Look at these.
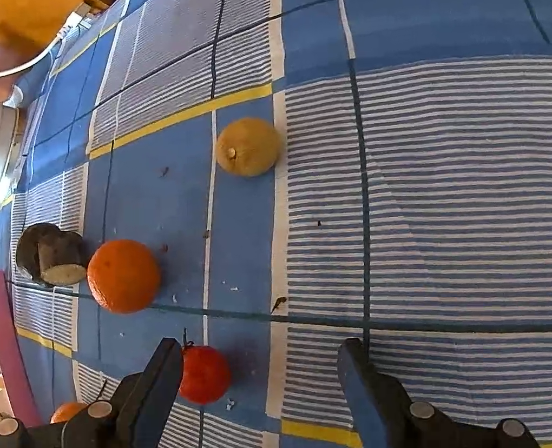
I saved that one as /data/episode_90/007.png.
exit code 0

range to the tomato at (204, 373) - 0.125 meters
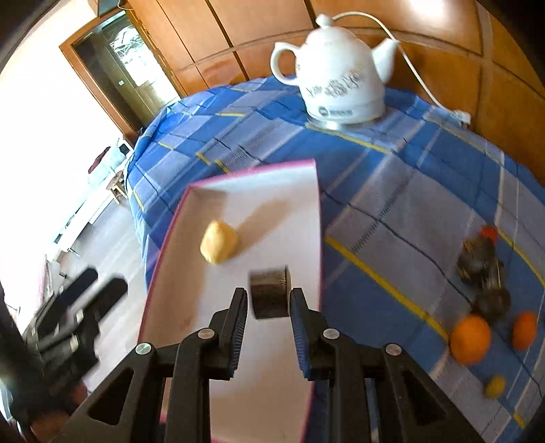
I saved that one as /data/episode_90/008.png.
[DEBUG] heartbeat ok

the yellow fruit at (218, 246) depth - 0.213 meters
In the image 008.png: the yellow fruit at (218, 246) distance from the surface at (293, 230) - 0.080 meters
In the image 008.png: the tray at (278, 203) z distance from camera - 0.247 meters
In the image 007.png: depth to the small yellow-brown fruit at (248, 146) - 0.133 meters
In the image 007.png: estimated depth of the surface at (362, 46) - 0.133 meters
